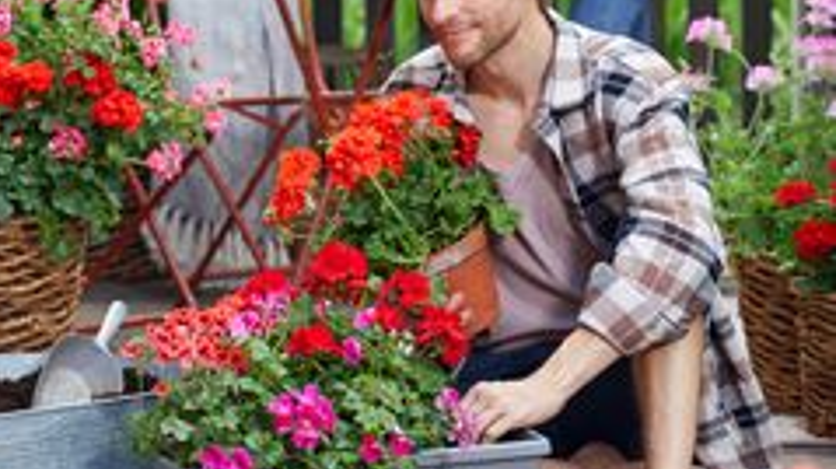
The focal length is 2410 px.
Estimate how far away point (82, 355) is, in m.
3.260
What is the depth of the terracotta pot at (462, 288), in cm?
318.2
